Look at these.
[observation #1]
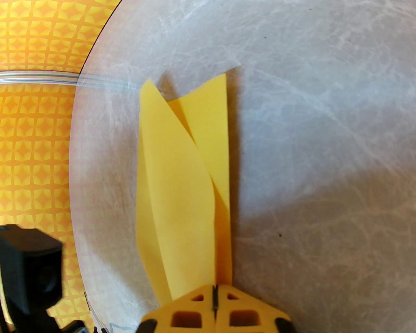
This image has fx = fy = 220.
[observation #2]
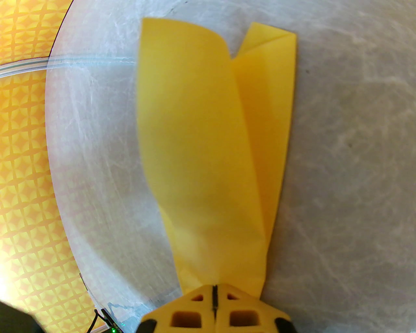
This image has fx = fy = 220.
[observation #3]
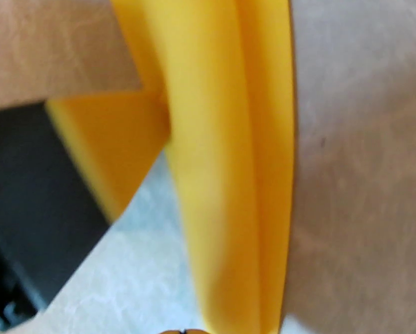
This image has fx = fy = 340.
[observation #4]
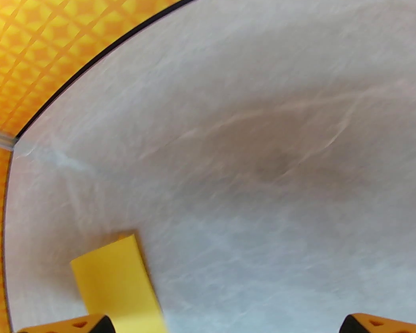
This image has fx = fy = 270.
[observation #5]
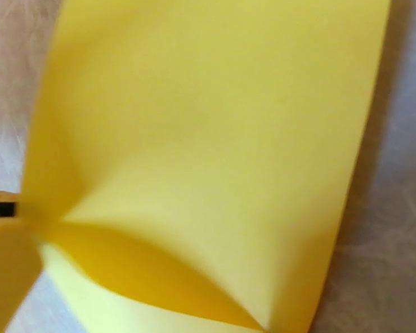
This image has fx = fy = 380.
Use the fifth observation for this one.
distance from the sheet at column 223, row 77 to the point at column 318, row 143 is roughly 25 millimetres
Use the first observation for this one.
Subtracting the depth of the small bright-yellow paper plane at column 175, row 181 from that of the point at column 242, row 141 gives -25 millimetres.
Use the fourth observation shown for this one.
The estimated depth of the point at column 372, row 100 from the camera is 178 millimetres.
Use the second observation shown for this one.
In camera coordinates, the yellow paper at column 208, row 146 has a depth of 75 millimetres.
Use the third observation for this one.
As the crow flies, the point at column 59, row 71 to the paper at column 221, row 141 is 103 millimetres.
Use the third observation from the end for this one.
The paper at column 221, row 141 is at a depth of 91 millimetres.
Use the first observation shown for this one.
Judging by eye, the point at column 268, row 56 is 73 millimetres from the camera.
